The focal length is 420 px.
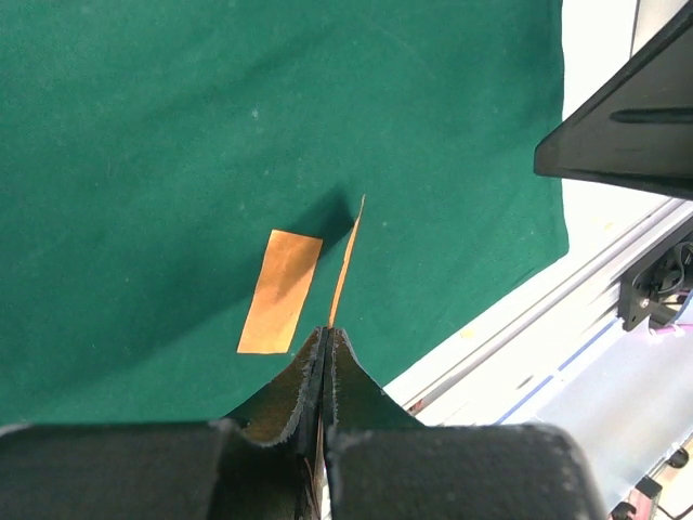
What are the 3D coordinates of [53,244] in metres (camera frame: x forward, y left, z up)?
(0.132, 0.095, 0.006)

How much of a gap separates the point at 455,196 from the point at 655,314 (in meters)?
0.346

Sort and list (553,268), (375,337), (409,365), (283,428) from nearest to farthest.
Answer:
(283,428), (375,337), (409,365), (553,268)

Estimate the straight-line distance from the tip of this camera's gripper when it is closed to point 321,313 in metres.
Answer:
0.052

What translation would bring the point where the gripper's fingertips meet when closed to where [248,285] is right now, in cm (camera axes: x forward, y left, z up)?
(2.6, 3.5, 1.5)

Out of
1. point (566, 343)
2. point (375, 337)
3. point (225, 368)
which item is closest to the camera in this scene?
point (225, 368)

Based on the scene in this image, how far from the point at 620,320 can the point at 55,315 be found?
42.9 centimetres

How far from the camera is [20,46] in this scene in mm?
111

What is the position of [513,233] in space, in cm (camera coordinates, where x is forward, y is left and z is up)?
(25.4, -9.7, 1.8)

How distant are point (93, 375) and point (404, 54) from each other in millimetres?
173

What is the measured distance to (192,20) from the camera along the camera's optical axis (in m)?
0.129

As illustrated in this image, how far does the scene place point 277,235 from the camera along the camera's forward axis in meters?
0.173

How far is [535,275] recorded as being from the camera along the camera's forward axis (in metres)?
0.294

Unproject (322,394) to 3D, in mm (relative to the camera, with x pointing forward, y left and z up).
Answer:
(91, 7, -28)

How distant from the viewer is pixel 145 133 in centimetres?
13.4

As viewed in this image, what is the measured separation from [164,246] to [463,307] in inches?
6.86

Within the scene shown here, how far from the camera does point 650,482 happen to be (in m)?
0.681

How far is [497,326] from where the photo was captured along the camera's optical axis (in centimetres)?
29.2

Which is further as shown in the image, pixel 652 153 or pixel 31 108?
pixel 652 153

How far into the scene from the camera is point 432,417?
0.956 ft

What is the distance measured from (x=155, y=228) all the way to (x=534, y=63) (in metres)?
0.194

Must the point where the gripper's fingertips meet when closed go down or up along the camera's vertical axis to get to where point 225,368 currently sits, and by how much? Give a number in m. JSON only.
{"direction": "down", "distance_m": 0.022}

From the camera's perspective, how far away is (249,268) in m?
0.172

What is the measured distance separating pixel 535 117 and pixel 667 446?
2.416 ft

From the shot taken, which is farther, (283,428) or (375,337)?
(375,337)

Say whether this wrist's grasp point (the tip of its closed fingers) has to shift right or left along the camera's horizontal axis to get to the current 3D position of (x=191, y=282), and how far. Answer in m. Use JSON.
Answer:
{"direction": "left", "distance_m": 0.054}
